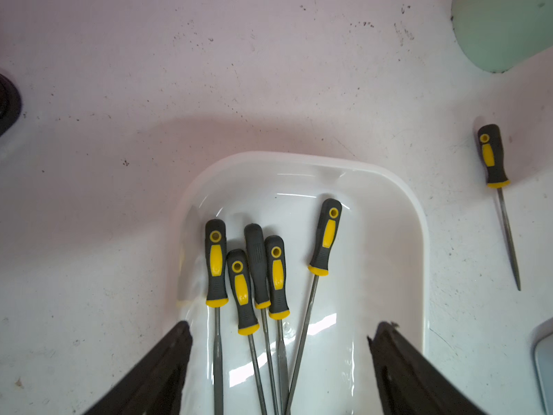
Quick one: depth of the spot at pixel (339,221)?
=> approx. 7.8 in
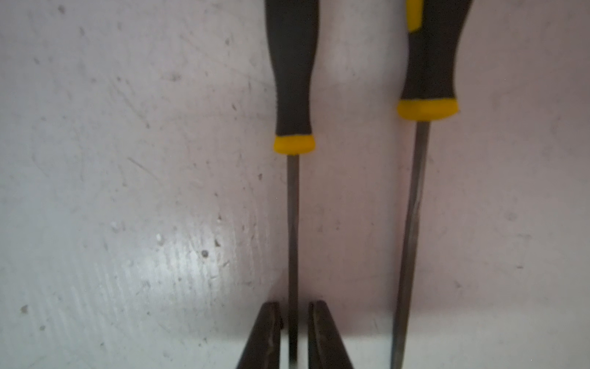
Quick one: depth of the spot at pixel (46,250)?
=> approx. 3.7 in
